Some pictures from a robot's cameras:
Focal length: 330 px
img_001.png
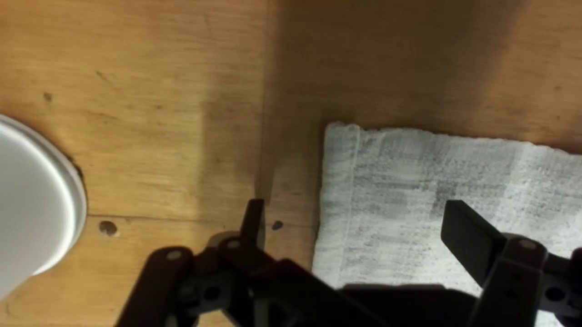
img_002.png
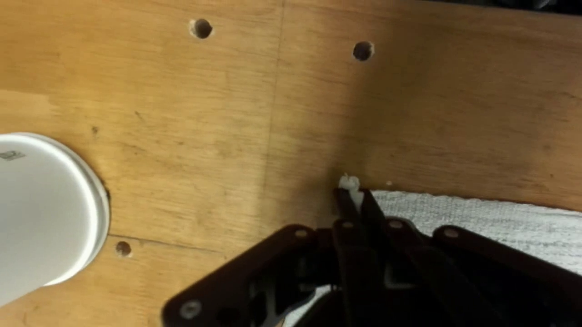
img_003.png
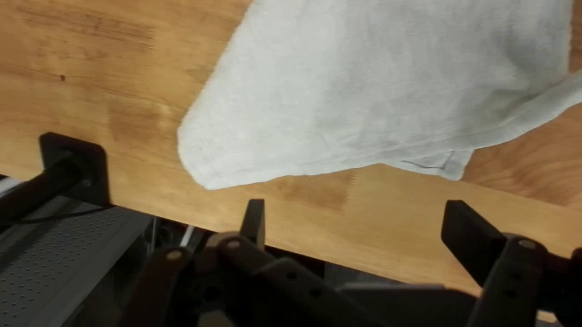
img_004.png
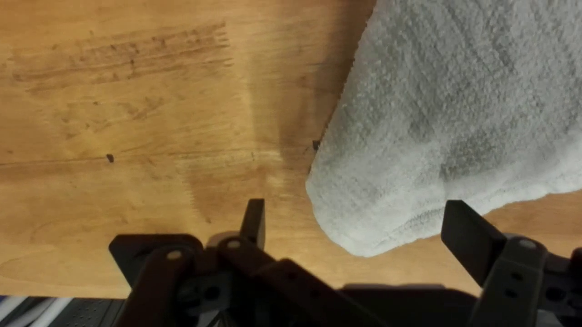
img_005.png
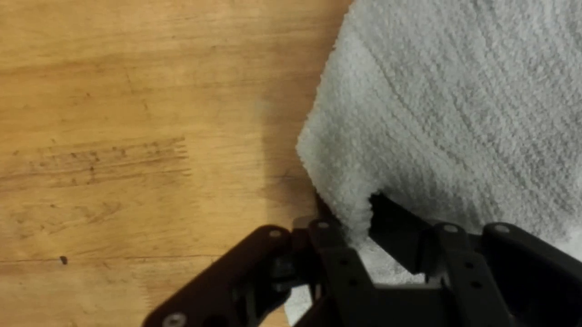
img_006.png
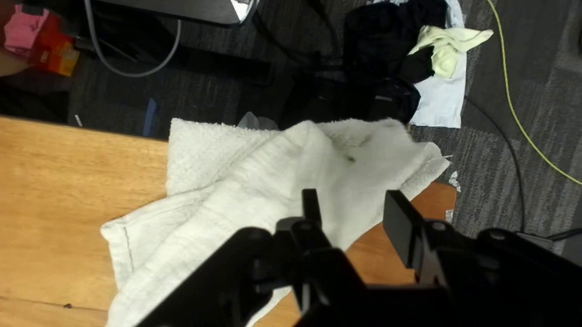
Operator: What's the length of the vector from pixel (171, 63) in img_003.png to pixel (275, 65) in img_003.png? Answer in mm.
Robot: 103mm
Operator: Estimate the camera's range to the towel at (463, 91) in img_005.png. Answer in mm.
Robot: 134mm
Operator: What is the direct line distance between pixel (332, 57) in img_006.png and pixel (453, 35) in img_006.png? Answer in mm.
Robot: 423mm
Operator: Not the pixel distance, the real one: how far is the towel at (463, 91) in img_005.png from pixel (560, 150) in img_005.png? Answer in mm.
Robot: 47mm
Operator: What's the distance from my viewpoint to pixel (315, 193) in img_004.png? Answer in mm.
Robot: 199mm
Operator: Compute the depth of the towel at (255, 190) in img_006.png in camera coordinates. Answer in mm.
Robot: 253mm
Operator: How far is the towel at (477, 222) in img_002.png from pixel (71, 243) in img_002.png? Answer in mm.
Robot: 213mm
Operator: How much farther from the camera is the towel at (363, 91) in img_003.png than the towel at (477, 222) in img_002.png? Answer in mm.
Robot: 128mm
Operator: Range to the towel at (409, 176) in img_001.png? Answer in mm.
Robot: 170mm
